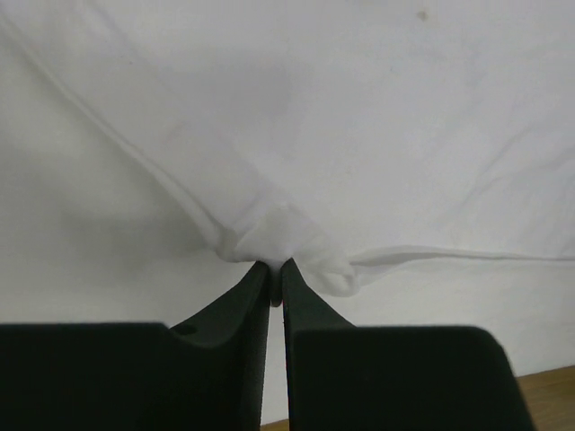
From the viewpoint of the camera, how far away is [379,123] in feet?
0.578

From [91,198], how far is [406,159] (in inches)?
6.01

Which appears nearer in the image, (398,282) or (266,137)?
(266,137)

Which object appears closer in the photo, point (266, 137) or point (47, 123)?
point (47, 123)

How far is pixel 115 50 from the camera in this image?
12.6cm

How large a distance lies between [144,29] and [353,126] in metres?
0.098

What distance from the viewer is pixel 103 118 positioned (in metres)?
0.132

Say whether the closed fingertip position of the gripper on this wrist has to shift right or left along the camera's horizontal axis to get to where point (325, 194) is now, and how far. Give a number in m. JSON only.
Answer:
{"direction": "right", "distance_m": 0.024}

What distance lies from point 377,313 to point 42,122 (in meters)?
0.198

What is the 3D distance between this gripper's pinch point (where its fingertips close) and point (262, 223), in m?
0.028

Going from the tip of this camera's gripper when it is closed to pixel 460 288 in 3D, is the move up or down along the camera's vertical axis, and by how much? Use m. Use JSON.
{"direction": "down", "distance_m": 0.029}

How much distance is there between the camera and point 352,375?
0.100 ft

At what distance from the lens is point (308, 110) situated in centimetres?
16.0

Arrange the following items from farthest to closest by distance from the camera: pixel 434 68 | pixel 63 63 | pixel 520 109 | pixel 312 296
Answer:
pixel 520 109
pixel 434 68
pixel 63 63
pixel 312 296

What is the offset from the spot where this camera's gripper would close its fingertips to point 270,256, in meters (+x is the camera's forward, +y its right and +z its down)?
(0.027, -0.003, 0.000)

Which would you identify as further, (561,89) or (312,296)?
(561,89)

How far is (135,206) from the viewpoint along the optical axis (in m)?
0.147

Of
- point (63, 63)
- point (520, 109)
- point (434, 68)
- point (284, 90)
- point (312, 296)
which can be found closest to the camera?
point (312, 296)

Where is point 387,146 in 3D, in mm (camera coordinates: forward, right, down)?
(182, 51, -38)

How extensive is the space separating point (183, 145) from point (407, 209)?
12.6 cm

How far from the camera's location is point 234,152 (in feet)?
0.506

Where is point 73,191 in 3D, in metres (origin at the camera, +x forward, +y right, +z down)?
(0.136, -0.085, -0.011)

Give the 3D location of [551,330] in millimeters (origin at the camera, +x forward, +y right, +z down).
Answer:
(310, 233, 99)

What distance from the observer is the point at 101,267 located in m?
0.150

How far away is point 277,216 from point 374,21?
0.329ft

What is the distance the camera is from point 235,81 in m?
0.145

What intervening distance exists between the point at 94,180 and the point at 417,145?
156mm
